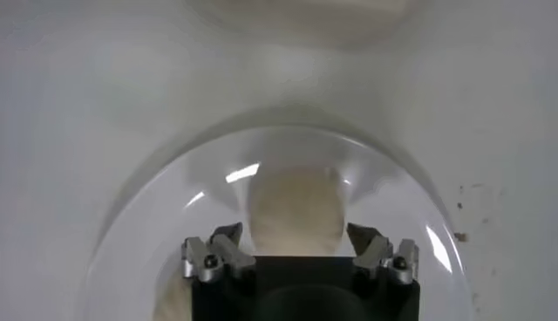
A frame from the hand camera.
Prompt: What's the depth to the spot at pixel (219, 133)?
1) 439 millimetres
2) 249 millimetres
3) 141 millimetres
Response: 2

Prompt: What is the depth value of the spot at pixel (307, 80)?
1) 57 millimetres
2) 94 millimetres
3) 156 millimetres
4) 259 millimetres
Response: 4

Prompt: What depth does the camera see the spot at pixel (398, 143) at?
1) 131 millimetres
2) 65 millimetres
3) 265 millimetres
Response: 3

